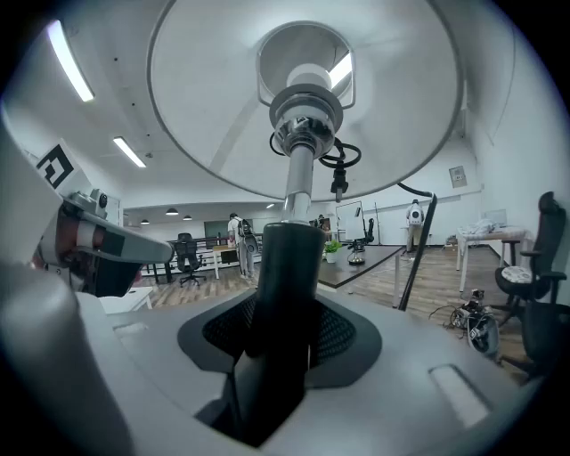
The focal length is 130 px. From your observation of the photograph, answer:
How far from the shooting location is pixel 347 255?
124.3cm

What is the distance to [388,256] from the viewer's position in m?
0.97

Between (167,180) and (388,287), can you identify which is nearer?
(388,287)

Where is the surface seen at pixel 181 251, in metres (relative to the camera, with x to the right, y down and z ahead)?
(-2.054, 0.512, 2.285)

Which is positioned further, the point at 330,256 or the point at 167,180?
the point at 167,180

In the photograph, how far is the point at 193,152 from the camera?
0.12m

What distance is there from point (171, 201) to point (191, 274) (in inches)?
86.03

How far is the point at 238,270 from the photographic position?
349.0 cm

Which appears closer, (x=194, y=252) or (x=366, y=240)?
(x=194, y=252)

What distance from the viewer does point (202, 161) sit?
0.13 meters

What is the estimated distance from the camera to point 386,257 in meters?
0.95

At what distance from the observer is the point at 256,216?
5326mm

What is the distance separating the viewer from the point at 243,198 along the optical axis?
13.377 ft

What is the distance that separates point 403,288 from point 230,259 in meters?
4.11

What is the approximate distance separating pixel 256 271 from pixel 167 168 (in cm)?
381.9

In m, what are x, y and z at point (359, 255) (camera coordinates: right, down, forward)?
(0.718, 0.281, 1.184)

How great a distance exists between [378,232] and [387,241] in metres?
0.45
